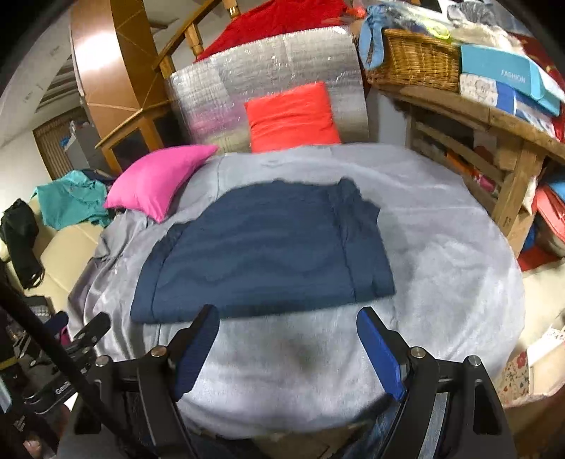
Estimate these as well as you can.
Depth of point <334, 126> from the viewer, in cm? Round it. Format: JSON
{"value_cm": 84}
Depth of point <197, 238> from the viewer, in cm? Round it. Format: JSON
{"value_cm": 38}
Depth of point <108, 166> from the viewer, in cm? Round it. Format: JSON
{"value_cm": 90}
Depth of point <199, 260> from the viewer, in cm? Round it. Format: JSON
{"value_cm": 33}
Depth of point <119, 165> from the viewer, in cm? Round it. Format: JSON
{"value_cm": 93}
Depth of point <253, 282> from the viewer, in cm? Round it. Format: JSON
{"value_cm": 29}
